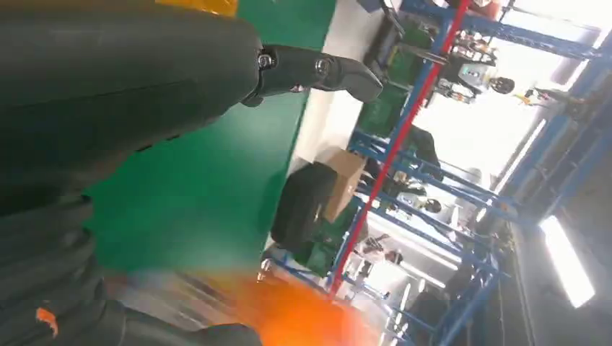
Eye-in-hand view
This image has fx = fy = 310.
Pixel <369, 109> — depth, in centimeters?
Roughly 223.6 centimeters.
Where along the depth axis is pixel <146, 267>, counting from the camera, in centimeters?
49.4 centimeters.
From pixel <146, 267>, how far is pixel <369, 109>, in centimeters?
Close to 197.6 centimeters.
